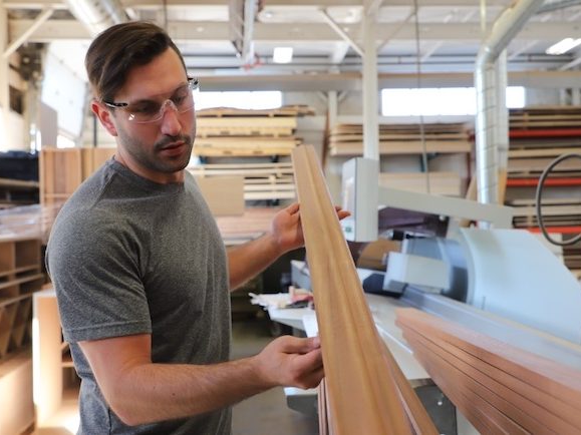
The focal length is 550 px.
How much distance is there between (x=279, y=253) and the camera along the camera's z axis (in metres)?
1.29

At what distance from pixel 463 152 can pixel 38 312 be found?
537 cm

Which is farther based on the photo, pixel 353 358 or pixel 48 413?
pixel 48 413

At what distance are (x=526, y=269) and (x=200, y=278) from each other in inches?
49.6

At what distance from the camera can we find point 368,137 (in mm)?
5418

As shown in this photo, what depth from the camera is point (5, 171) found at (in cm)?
538

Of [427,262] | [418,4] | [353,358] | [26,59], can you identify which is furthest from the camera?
[26,59]

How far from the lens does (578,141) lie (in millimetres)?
6938

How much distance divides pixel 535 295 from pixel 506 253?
0.64 ft

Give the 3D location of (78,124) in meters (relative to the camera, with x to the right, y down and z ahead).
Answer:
(-3.13, -1.37, 8.27)

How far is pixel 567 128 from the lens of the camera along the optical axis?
684 centimetres

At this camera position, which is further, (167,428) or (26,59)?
(26,59)

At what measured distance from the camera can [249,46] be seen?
5.33m

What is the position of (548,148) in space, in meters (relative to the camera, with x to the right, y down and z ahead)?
(3.24, -0.86, 6.83)

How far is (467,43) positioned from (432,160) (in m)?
1.71

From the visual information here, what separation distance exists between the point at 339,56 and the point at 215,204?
3.79m

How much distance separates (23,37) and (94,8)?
2.31 meters

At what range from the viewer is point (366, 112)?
5.44 meters

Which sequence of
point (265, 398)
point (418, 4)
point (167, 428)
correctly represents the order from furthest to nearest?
1. point (418, 4)
2. point (265, 398)
3. point (167, 428)

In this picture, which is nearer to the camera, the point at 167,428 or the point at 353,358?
the point at 353,358

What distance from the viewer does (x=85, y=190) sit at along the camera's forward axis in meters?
0.96

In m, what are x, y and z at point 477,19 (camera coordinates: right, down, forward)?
(2.41, -2.56, 7.03)

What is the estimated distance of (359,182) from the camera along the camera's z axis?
1.96m
